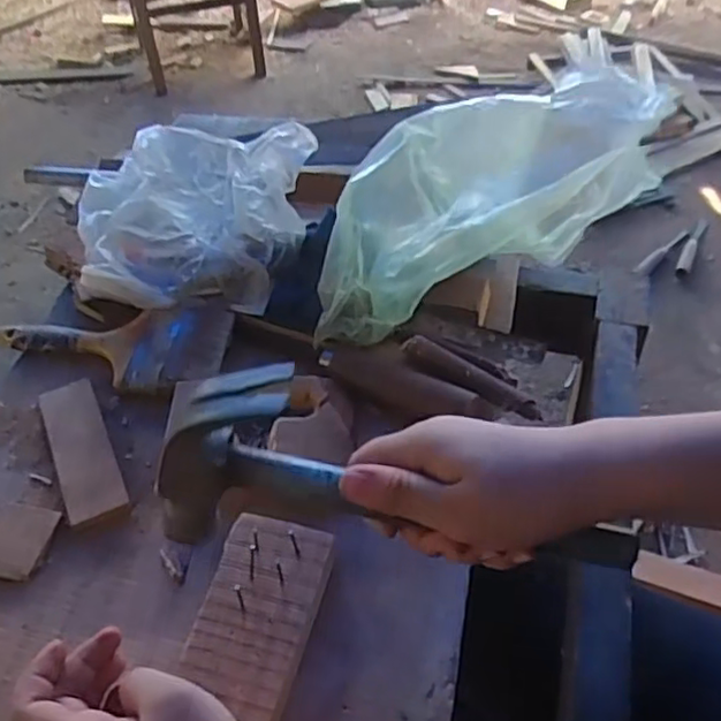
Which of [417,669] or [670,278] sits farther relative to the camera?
[670,278]

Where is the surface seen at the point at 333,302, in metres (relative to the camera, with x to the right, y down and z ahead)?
(-0.021, -0.046, 0.578)

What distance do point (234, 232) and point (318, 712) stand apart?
398 mm

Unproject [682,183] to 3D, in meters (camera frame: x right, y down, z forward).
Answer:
(0.931, -0.511, 2.107)

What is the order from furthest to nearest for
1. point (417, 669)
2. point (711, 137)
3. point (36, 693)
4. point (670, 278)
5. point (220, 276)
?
point (711, 137) → point (670, 278) → point (220, 276) → point (417, 669) → point (36, 693)

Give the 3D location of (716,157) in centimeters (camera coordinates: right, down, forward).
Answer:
(107.7, -61.4, 220.0)

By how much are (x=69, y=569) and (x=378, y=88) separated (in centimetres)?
245.3

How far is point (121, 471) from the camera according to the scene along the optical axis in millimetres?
556

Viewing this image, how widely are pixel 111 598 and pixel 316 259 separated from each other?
31.4 cm

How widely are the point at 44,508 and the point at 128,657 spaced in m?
0.137

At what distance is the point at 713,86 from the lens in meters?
2.498

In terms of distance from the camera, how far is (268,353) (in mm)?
629

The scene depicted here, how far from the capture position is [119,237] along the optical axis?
26.40 inches

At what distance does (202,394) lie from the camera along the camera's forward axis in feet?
1.043

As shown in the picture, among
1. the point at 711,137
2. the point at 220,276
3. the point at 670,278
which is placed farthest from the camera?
the point at 711,137

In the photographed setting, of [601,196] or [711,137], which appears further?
[711,137]

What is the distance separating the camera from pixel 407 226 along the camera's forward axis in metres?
0.594

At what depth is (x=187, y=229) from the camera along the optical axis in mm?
691

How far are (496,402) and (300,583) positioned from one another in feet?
0.655

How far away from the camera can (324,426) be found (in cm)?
54.5

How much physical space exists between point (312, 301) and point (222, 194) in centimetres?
15.9

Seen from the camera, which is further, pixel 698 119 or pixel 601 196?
pixel 698 119

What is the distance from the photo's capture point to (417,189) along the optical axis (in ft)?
1.894
